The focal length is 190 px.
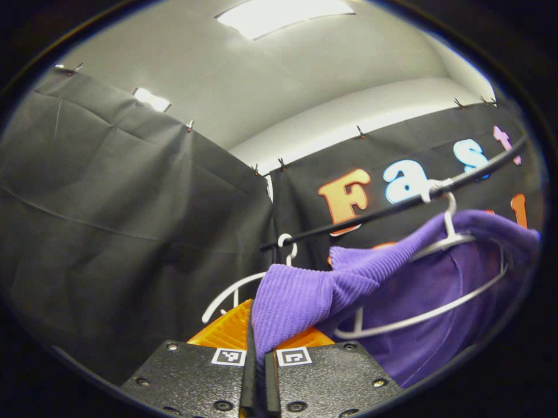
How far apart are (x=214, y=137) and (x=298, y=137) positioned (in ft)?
4.000

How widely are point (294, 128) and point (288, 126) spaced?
10.3 centimetres

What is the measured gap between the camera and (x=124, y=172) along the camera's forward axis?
0.431 meters

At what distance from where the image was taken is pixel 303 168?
3.751 feet

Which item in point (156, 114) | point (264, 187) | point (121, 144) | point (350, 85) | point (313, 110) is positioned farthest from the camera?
point (313, 110)

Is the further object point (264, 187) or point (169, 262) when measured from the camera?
point (264, 187)

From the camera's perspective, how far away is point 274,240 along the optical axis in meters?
1.002

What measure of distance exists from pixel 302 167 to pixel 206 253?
0.829 meters

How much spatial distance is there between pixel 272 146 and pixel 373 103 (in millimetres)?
1523

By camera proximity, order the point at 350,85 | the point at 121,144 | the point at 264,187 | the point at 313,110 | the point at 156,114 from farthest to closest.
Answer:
the point at 313,110
the point at 350,85
the point at 264,187
the point at 156,114
the point at 121,144

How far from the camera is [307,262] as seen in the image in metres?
0.860

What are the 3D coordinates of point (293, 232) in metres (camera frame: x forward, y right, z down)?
(0.988, 0.081, 0.143)

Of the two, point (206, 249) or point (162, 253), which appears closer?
point (162, 253)

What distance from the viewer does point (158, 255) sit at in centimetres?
45.4

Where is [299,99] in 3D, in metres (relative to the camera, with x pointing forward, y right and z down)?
(1.973, 0.287, -1.575)

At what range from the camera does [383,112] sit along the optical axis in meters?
1.488

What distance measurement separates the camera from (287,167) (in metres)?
1.247

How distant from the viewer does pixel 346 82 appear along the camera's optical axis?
1633 millimetres

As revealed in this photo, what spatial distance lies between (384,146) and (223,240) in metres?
0.943

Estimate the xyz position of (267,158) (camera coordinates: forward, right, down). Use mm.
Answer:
(2433, -145, -774)

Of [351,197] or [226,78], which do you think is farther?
[226,78]

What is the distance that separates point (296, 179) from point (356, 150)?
42.0 cm

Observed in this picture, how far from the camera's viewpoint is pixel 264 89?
68.72 inches
